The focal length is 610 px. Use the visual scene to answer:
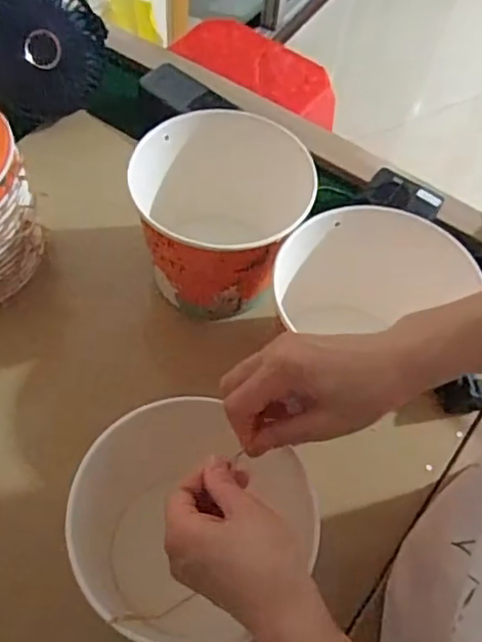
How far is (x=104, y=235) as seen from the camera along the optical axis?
67.4cm

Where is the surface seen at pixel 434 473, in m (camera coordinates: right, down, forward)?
(0.170, 0.138, 0.557)

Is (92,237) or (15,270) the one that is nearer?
(15,270)

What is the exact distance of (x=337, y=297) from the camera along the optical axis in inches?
24.29

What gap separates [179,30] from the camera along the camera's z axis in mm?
2300

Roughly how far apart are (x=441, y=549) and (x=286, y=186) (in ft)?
1.33

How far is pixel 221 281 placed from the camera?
0.56 meters

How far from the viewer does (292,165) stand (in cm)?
64.2

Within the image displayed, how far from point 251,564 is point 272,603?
0.02 m

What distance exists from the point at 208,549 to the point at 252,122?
1.384 feet

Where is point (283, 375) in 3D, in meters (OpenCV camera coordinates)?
(0.024, 0.033, 0.364)

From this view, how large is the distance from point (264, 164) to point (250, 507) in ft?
1.31

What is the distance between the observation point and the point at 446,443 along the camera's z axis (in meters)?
0.57

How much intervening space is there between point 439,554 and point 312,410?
0.12 metres

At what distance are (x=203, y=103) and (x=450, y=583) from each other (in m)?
0.59

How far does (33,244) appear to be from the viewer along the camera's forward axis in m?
0.60

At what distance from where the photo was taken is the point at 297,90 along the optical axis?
1.06 metres

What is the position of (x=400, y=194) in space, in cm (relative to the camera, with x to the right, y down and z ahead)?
(16.2, -12.9, 66.5)

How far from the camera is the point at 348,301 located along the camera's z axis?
2.038 ft
